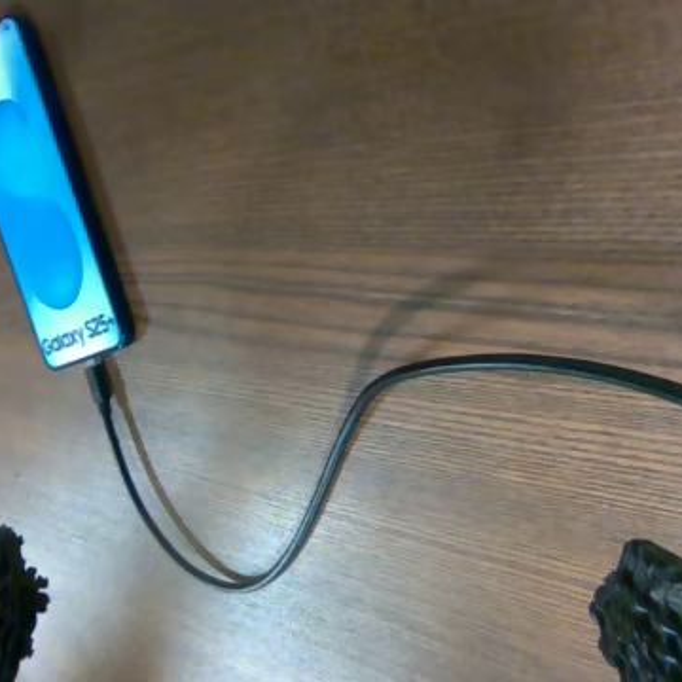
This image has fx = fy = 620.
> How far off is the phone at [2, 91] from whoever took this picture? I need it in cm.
29.0 cm
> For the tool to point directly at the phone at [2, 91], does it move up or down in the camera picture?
Up
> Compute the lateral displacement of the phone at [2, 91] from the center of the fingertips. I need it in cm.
Left 15.4 cm
